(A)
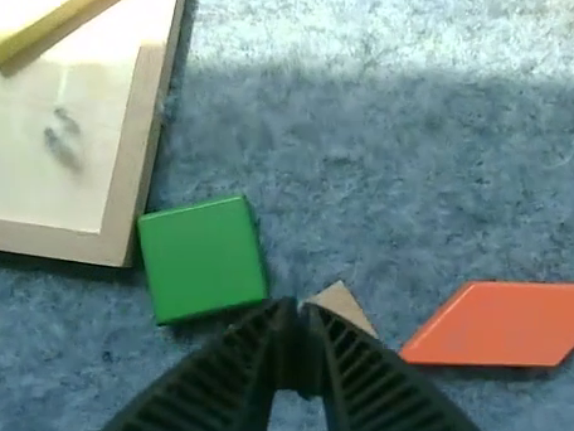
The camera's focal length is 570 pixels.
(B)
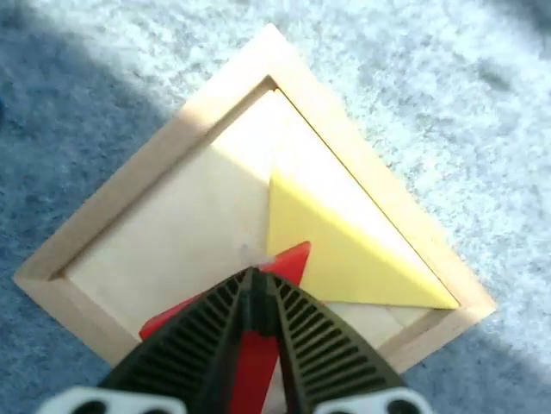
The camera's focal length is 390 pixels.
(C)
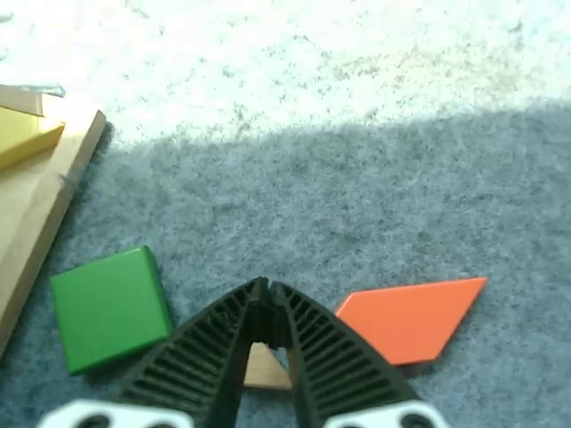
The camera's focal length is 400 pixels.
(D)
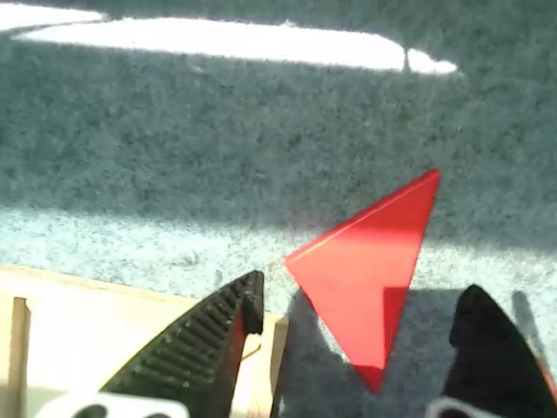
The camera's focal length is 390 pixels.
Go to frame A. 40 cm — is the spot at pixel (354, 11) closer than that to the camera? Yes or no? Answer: yes
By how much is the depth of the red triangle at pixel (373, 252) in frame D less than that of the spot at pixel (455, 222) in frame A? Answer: 2.7 cm
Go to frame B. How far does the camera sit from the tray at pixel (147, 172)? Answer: 12.6 cm
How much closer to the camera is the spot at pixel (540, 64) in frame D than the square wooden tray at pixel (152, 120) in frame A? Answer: 4.0 cm
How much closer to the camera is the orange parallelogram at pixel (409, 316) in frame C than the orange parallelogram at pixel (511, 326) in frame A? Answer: 3.0 cm
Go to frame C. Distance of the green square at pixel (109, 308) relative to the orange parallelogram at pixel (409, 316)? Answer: 10.2 cm
